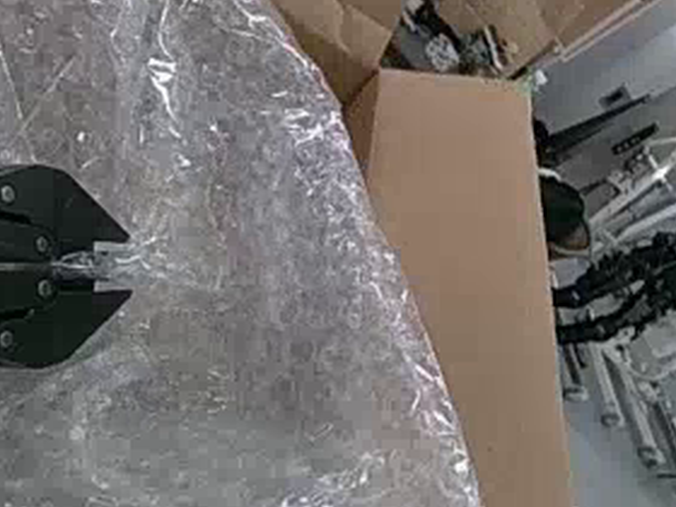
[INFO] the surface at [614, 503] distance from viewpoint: 289.5 centimeters
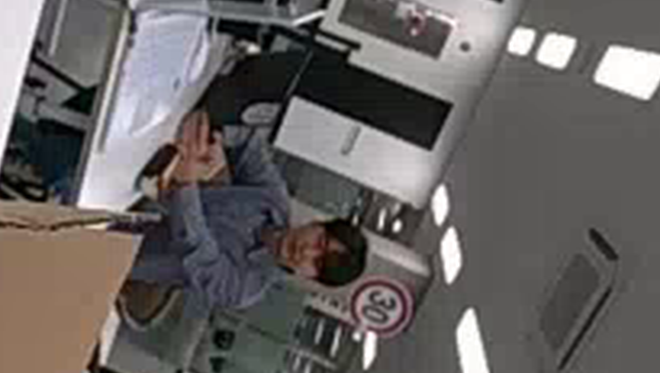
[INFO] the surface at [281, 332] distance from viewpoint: 1170.1 centimeters
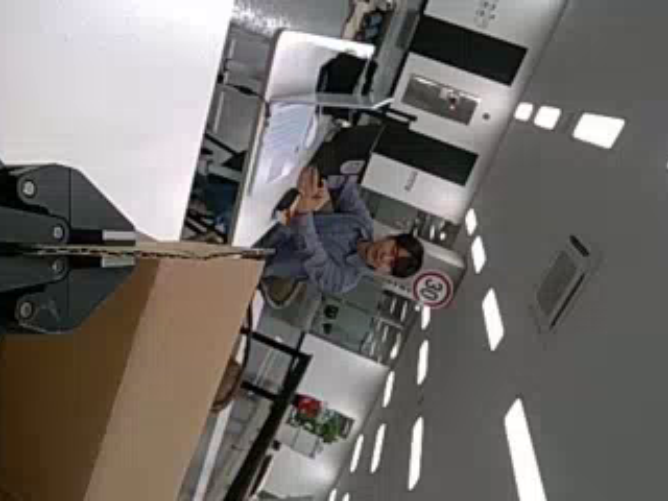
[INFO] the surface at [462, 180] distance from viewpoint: 1029.4 centimeters
